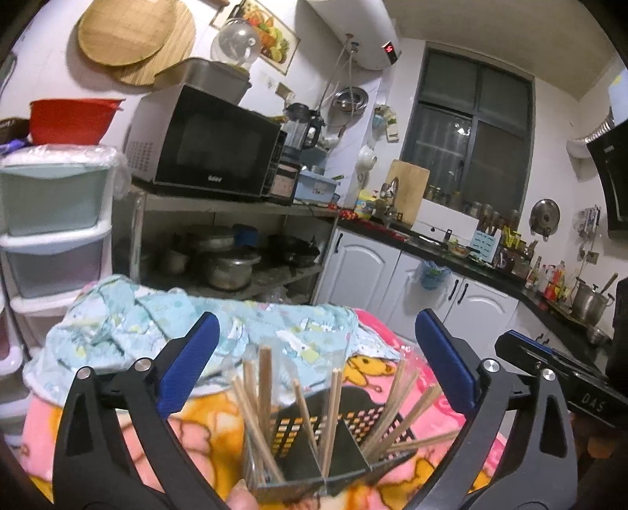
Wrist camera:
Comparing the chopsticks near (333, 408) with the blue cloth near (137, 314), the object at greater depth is the blue cloth.
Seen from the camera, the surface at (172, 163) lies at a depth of 19.4 inches.
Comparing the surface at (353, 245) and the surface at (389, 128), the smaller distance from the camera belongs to the surface at (353, 245).
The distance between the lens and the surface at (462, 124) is 64.0 inches.
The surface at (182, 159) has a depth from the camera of 20.2 inches.
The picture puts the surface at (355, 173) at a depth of 68.6 inches.
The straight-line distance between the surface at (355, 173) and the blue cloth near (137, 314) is 66.4 inches.
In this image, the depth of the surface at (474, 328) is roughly 45.6 inches.
